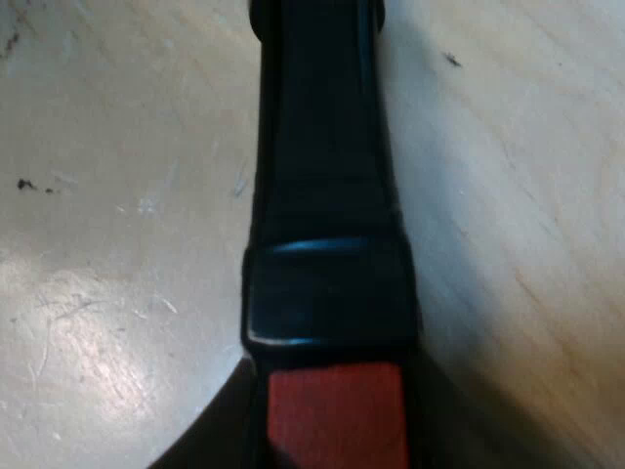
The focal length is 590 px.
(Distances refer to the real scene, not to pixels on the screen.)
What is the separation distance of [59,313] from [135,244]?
0.073 feet

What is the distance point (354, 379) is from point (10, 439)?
0.287 feet

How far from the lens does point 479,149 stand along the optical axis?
0.138m

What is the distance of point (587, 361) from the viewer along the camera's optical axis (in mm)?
127

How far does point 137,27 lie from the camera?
0.149 m

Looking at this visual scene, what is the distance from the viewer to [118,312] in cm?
13.3

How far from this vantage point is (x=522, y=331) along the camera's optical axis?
0.423 ft

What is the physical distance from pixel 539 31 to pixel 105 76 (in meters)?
0.105

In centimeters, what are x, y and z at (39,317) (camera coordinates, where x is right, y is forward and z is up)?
(-6.3, 13.4, -1.6)

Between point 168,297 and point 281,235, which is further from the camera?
point 168,297

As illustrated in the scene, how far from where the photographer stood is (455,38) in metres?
0.145

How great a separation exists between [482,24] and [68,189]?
0.106 metres

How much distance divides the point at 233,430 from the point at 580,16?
127mm

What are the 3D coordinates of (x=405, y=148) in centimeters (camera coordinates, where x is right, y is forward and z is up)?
(2.0, 13.9, 2.3)

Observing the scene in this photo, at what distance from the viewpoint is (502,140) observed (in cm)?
13.9

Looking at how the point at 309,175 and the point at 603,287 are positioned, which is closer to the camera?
the point at 309,175

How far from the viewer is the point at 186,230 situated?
0.450ft

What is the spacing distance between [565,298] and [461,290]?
2.2cm

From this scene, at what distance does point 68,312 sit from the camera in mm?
134

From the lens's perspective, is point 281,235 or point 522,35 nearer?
point 281,235

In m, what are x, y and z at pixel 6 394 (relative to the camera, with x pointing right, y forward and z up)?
(-0.068, 0.131, -0.032)
